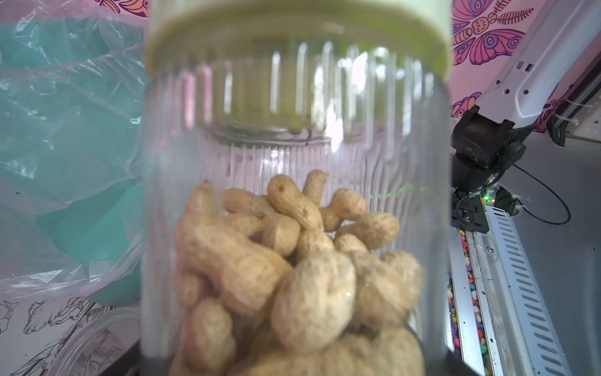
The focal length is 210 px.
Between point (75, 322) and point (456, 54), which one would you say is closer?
point (75, 322)

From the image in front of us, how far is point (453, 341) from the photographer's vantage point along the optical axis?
0.263 metres

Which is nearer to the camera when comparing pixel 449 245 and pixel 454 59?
pixel 449 245

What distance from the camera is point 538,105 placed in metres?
0.271

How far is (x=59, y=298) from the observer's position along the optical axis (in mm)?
290

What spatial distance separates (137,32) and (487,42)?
742mm

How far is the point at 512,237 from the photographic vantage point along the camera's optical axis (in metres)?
0.360

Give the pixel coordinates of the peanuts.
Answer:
(293, 266)

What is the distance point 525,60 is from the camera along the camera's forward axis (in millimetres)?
269

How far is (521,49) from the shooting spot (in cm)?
27.1

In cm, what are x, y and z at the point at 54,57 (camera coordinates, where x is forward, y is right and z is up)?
(25.4, -28.4, 14.4)

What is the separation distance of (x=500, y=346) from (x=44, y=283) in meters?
0.485

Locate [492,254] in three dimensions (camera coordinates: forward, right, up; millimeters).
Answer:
(339, 326, -106)

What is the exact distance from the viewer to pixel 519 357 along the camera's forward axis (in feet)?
0.829

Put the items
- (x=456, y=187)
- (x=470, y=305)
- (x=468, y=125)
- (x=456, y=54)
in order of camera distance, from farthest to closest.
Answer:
1. (x=456, y=54)
2. (x=456, y=187)
3. (x=468, y=125)
4. (x=470, y=305)

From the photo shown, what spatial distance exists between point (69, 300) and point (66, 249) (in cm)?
19.2

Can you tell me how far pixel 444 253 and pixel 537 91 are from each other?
0.236 m

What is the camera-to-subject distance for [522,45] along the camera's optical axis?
271mm
